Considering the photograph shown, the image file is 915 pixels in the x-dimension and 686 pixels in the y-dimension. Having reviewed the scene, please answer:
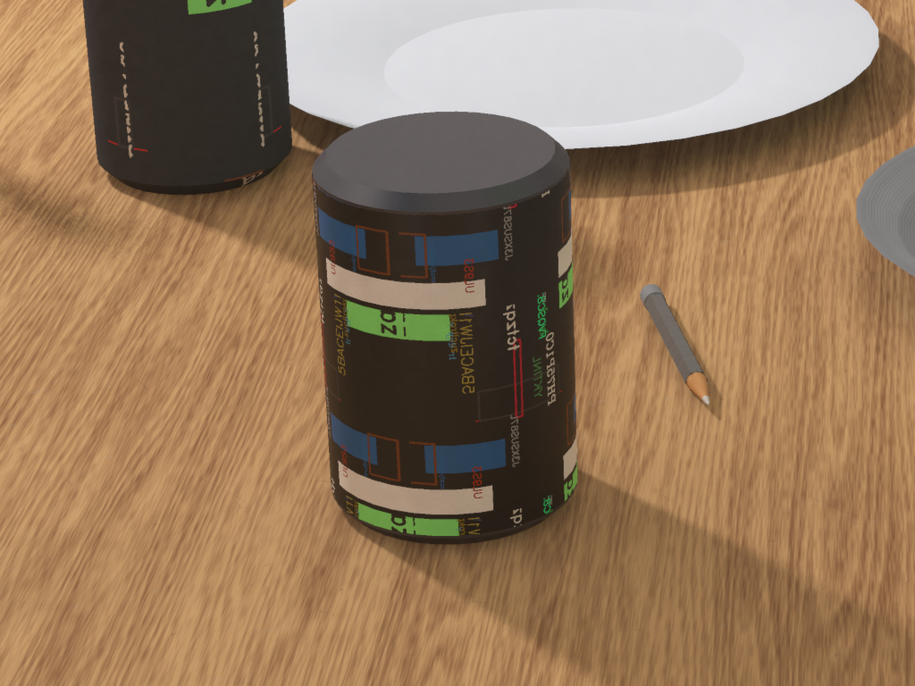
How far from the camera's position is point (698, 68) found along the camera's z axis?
1.256 metres

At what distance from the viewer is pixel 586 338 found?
102.5cm

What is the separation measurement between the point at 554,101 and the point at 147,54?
0.590 feet

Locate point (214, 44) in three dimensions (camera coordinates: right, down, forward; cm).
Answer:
(-9.0, -11.0, 113.1)

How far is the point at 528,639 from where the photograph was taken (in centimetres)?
84.3

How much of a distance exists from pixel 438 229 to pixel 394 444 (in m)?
0.069

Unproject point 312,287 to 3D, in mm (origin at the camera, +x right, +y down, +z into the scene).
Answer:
(-51, -20, 1074)

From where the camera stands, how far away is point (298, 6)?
1.313 meters

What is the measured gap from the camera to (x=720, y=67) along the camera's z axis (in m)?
1.256

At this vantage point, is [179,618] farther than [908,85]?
No

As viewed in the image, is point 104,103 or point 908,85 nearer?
point 104,103

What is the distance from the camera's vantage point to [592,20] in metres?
1.317

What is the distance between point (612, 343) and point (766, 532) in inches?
5.61

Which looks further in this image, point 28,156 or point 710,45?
point 710,45

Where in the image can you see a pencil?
(675, 341)

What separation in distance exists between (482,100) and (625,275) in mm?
181

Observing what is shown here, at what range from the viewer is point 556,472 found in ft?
2.950

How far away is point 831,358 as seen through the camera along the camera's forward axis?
3.291 feet
